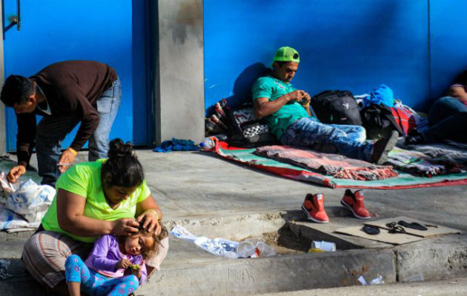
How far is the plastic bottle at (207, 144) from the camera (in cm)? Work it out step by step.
Edges: (199, 144), (215, 144)
Actual size: about 20.8 cm
Size in pixels = 215 - 199 = 16 px
Focal length: about 610 px
Depth = focal length * actual size / size in pixels = 610 * 20.8 / 16 = 793.0 cm
